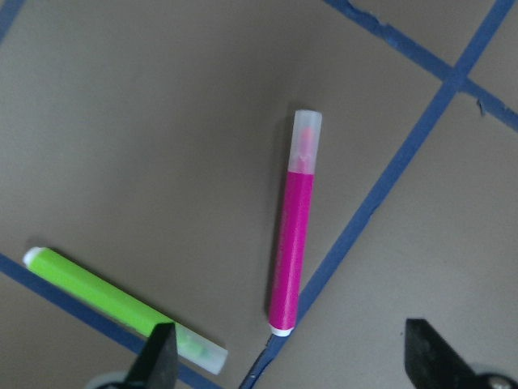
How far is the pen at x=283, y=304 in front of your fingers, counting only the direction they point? 2.3 inches
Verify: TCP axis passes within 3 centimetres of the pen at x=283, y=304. Yes
